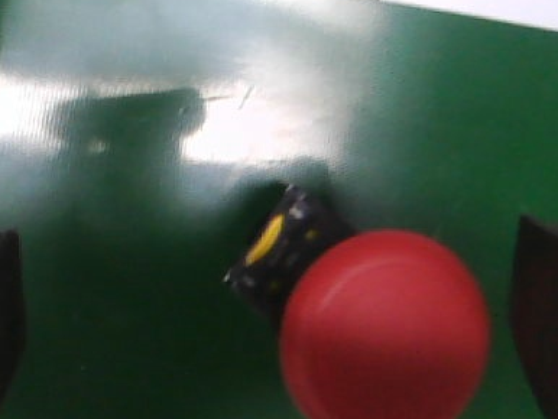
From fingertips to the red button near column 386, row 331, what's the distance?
Roughly 3 centimeters
